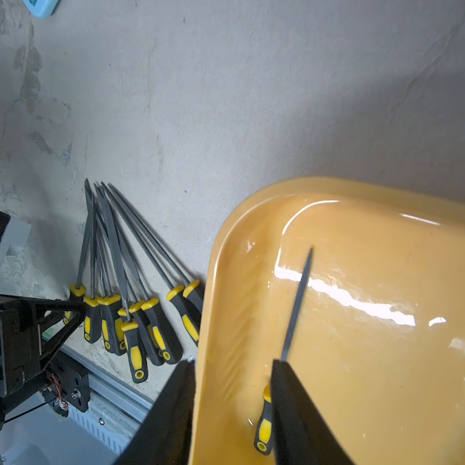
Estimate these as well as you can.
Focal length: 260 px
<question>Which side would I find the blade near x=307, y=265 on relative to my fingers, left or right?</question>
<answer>Right</answer>
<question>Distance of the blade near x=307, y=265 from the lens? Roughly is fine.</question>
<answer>17 centimetres</answer>
